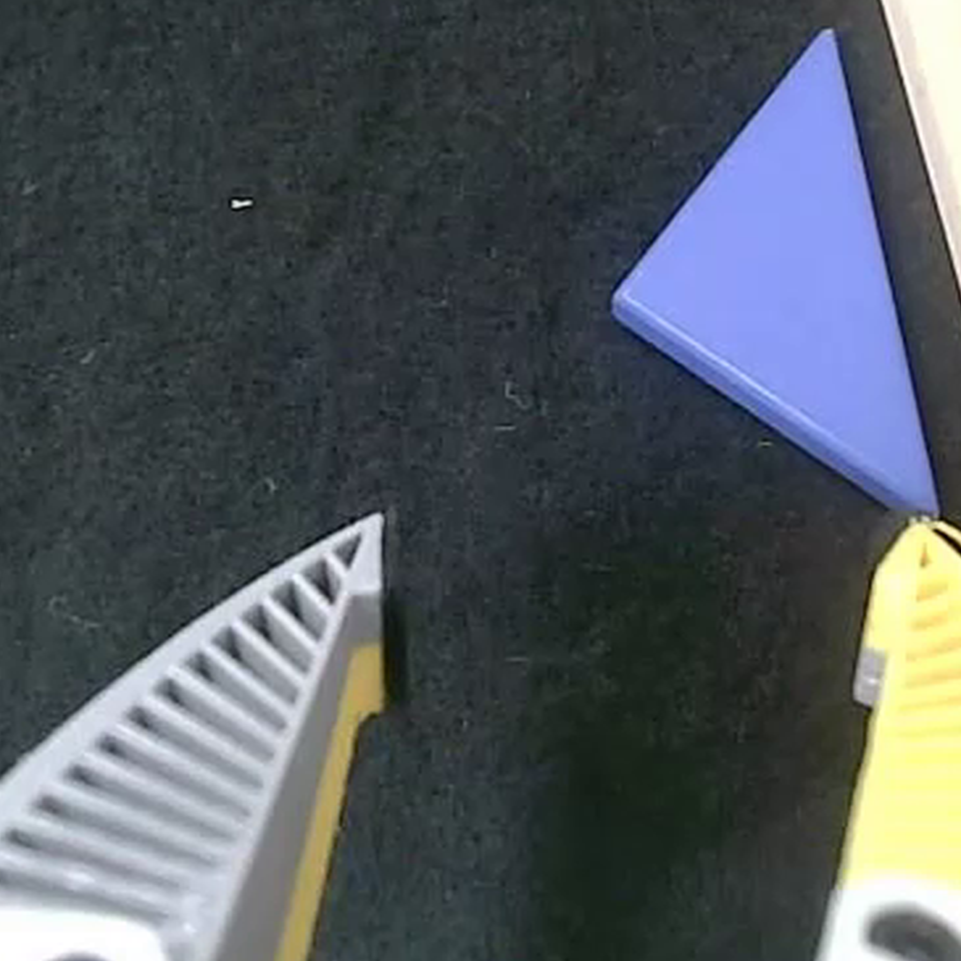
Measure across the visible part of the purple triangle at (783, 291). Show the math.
Physical size ≈ 3.3 cm
Edge pixels: (625, 326), (885, 269)
Size in pixels = √((885 - 625)² + (326 - 269)²) = 266 px
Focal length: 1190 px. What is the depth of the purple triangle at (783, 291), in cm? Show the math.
Distance from the camera = focal length × physical size / size in pixels = 1190 × 3.3 / 266 = 14.8 cm
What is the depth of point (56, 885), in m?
0.082
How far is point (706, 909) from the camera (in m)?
0.137
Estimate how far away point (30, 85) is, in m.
0.182
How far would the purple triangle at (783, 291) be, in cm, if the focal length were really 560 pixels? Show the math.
Distance from the camera = focal length × physical size / size in pixels = 560 × 3.3 / 266 = 6.9 cm
